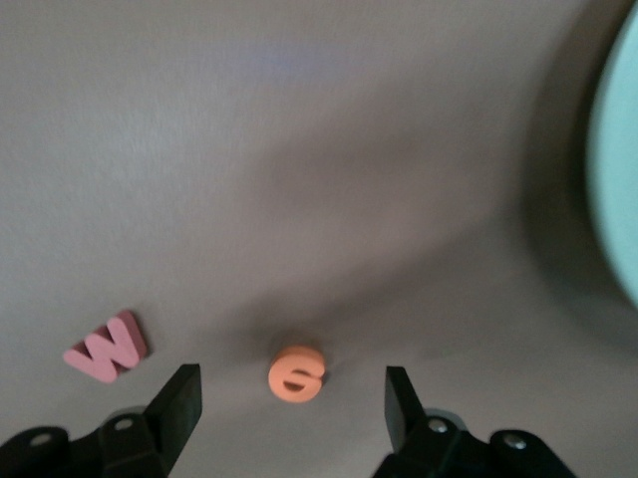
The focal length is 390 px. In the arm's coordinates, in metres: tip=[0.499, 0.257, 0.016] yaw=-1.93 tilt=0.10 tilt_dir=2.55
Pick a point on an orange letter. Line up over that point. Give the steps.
Orange letter: at (297, 374)
Going straight down, the gripper lands at: (298, 361)
Error right in the image ≈ -0.001 m
Error up in the image ≈ -0.007 m
Image right, in the arm's axes = (cos(yaw), sin(yaw)) = (cos(-1.93), sin(-1.93)) = (-0.352, -0.936)
Image up, in the arm's axes = (-sin(yaw), cos(yaw)) = (0.936, -0.352)
Move = error right · image right + error up · image up = -0.001 · (-0.352, -0.936) + (-0.007) · (0.936, -0.352) = (-0.006, 0.003) m
Goal = tip + move = (0.499, 0.257) + (-0.006, 0.003) = (0.493, 0.260) m
Distance to move = √((-0.006)² + 0.003²) = 0.007 m
Lined up already (within 0.02 m)? 0.007 < 0.02, so yes
